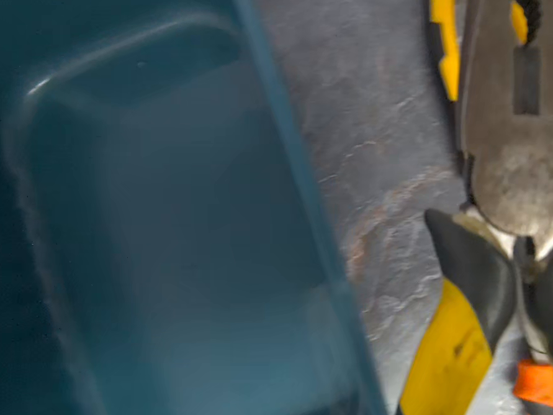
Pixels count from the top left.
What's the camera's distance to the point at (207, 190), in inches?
about 8.8 inches
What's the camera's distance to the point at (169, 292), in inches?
about 8.8 inches
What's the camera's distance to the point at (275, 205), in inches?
about 8.3 inches
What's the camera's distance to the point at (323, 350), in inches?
about 7.8 inches
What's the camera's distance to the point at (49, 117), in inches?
about 9.9 inches
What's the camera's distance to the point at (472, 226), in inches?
about 2.6 inches
